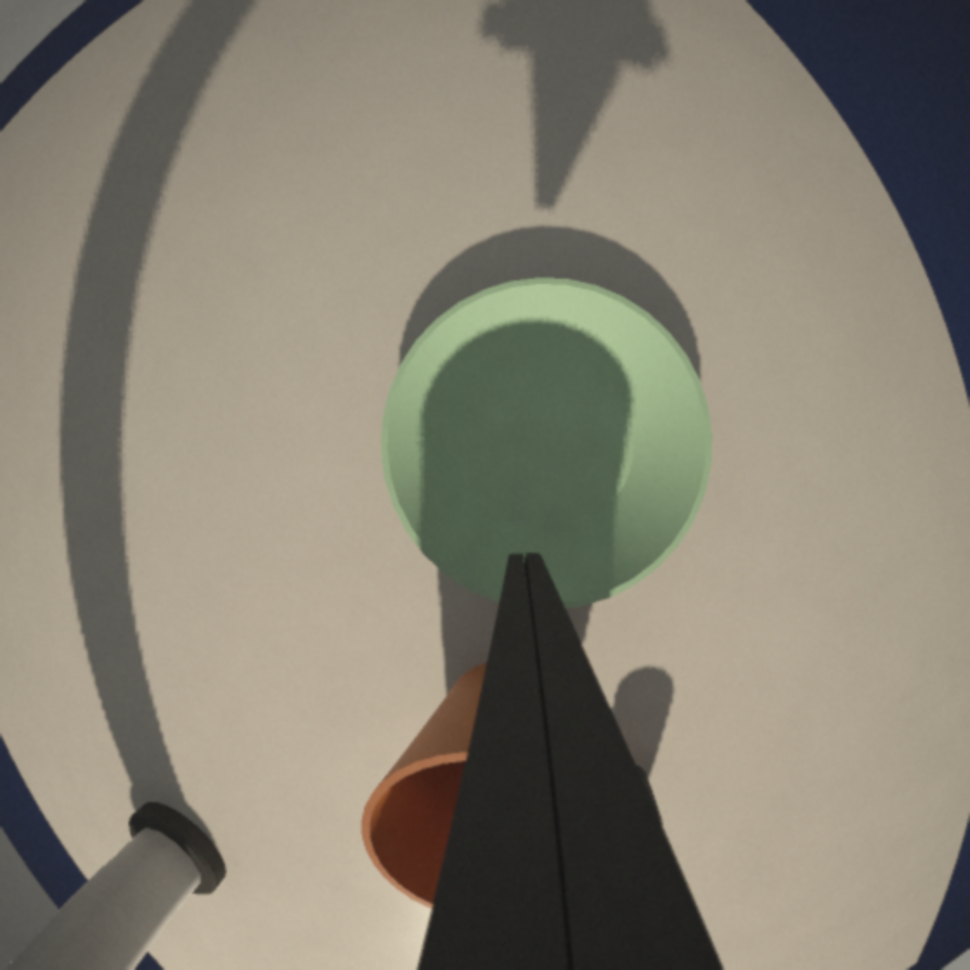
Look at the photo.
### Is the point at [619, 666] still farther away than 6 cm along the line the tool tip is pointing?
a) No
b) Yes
a

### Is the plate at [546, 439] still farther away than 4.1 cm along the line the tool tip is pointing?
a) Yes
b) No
a

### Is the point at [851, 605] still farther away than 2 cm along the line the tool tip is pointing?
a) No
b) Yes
b

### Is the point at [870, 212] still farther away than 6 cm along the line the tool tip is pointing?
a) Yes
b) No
a

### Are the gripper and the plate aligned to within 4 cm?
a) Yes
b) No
a

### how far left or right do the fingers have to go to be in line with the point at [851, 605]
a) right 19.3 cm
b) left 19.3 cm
a

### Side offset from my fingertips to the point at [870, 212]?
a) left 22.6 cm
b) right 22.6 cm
b

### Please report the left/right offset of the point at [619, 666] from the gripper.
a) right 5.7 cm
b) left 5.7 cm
a

